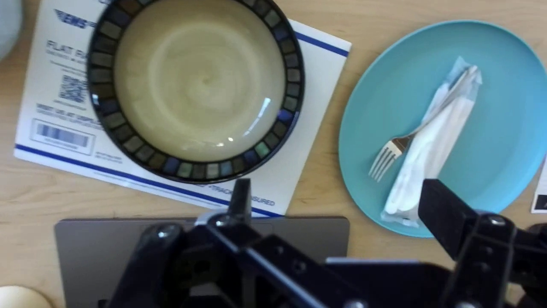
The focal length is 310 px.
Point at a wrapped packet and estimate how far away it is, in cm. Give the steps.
Position in the image: (423, 166)
Edges: (397, 222), (468, 64)
Span in pixels = √((468 − 397)² + (222 − 64)²) = 173 px
True span ≈ 20.8 cm
Depth = focal length × true span / span in pixels = 310 × 20.8 / 173 = 37.3 cm
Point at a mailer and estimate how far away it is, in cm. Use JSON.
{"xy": [274, 182], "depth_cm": 38.7}
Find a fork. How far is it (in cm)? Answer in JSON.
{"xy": [422, 125], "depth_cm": 37.1}
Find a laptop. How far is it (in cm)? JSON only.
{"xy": [107, 252], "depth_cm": 38.4}
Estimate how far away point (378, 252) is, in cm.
43.2
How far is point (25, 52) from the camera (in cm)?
32.4
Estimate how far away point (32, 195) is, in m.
0.366
